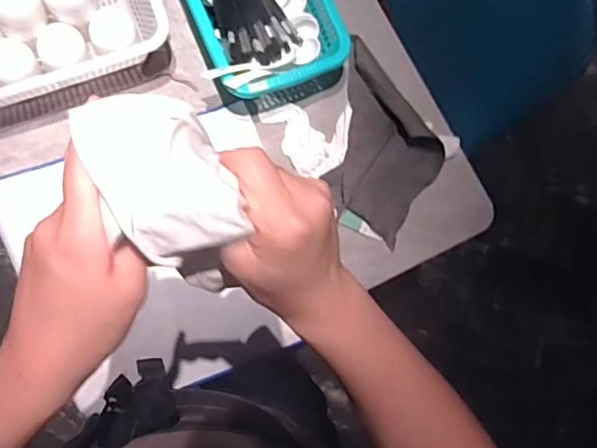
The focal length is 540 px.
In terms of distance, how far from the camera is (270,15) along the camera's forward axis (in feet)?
2.64

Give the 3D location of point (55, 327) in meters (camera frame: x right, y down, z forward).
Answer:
(-0.128, 0.055, 0.271)

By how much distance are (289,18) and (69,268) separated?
0.65 meters

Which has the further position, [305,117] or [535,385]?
[535,385]

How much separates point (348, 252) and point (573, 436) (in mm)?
1247

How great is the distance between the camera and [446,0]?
1.13 metres

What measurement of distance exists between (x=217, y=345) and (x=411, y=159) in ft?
1.32

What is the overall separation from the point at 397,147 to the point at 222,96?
11.01 inches

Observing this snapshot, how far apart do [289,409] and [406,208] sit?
0.35 meters

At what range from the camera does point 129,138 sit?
273mm

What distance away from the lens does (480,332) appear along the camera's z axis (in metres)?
1.66

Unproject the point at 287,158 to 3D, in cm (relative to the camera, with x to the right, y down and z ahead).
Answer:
(-1.9, -10.2, 85.2)

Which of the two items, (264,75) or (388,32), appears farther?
(388,32)

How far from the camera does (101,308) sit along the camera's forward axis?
273mm

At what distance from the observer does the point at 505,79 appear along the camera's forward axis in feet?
3.69

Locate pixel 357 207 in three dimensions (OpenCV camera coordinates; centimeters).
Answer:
(8.5, -2.5, 83.9)

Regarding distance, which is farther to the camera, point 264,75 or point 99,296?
point 264,75

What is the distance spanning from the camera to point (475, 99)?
3.852ft

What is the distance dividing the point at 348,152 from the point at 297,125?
9.0 centimetres

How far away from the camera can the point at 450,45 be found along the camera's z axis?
116.3cm

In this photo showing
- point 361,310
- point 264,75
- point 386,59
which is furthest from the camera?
point 386,59

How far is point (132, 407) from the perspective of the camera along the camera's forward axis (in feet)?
1.58

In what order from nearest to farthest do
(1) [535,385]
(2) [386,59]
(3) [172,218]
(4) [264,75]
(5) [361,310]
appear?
(3) [172,218], (5) [361,310], (4) [264,75], (2) [386,59], (1) [535,385]
